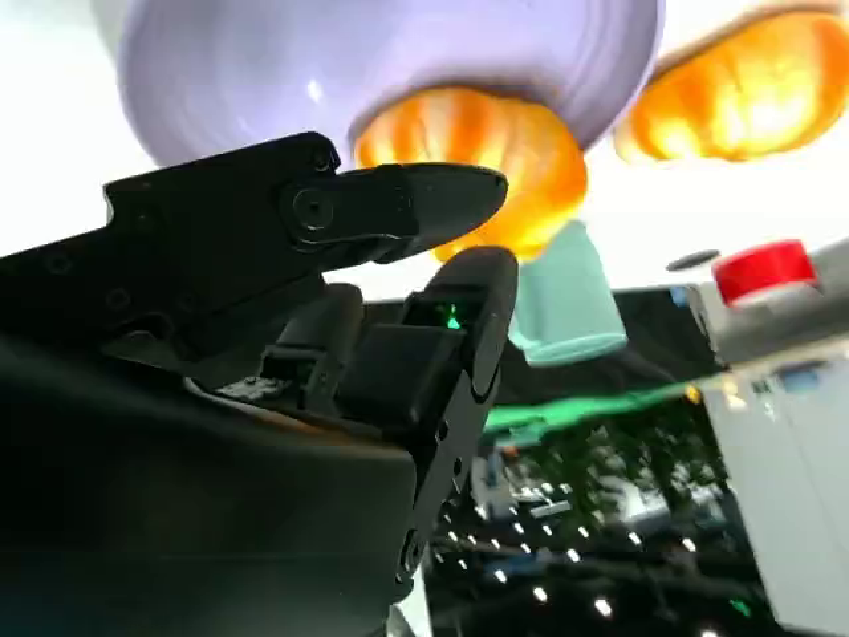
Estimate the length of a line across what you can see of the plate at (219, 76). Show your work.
Actual size ≈ 19.2 cm
Opposite edges: (120, 84), (642, 84)
Apparent size = 642 − 120 = 522 px
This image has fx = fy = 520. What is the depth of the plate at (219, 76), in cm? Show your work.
Distance from the camera = focal length × actual size ÷ apparent size = 520 × 19.2 ÷ 522 = 19.1 cm
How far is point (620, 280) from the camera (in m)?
0.603
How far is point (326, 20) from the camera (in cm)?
18.5
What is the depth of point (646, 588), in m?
4.008
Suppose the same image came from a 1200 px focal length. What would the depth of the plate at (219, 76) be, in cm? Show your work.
Distance from the camera = focal length × actual size ÷ apparent size = 1200 × 19.2 ÷ 522 = 44.1 cm
